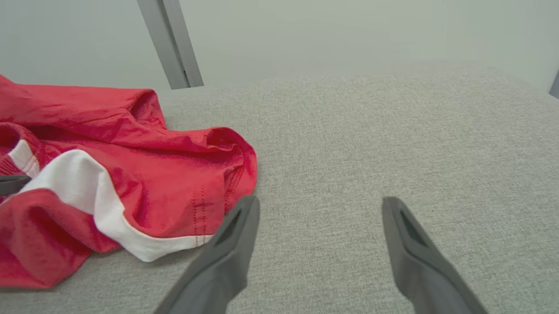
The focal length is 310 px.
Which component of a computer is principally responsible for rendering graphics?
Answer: The graphics processing unit (GPU).
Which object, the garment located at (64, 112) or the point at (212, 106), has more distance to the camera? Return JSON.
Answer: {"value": "point at (212, 106)"}
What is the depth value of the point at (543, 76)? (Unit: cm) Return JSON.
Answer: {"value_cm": 77.8}
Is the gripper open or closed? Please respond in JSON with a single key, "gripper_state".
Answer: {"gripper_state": "open"}
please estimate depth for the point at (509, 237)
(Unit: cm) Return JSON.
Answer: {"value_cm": 17.8}
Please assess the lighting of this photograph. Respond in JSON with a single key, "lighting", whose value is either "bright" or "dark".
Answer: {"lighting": "bright"}
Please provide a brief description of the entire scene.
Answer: A crumpled piece of red fabric with white trim lies on the left side of a grey, textured surface. Two dark gripper fingers extend into view from the bottom edge, and a plain pale wall with a grey vertical strip is visible in the background.
